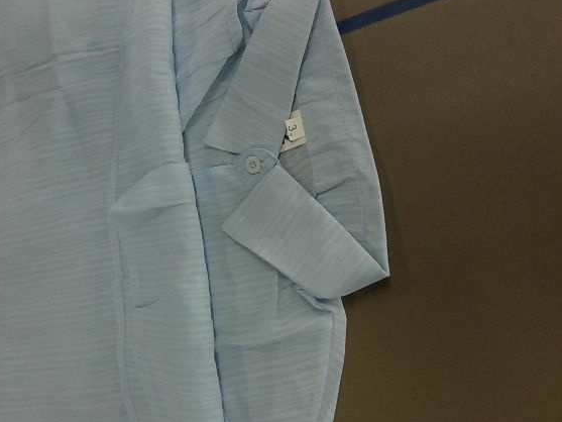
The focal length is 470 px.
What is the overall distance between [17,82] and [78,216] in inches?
5.67

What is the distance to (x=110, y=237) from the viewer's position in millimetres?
369

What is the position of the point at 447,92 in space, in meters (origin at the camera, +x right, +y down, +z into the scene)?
(0.105, -0.075, 0.293)

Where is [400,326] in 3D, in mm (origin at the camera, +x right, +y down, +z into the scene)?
(74, 72, 292)

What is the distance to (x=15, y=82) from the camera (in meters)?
0.418

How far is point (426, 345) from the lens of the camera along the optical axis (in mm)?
286

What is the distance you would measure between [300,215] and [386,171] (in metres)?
0.064

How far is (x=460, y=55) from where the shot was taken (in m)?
0.292

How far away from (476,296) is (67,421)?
0.320 metres

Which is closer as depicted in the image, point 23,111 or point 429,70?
point 429,70

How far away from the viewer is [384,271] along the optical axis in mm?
290

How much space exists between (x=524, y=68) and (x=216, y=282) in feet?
0.799

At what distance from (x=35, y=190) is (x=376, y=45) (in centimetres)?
30.4

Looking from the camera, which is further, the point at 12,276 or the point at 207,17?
the point at 12,276

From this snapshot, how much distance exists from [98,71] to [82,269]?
164 mm

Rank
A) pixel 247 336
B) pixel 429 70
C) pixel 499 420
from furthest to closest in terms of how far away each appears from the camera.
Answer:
pixel 247 336 > pixel 429 70 > pixel 499 420

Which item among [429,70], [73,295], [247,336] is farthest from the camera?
[73,295]

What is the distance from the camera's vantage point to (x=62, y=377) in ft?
1.223

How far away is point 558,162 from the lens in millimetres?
269

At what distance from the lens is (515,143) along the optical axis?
0.277m

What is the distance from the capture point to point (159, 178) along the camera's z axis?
0.354 metres

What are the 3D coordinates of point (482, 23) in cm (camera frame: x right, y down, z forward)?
(12.6, -11.7, 28.9)

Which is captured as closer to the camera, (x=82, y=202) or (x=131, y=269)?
(x=131, y=269)
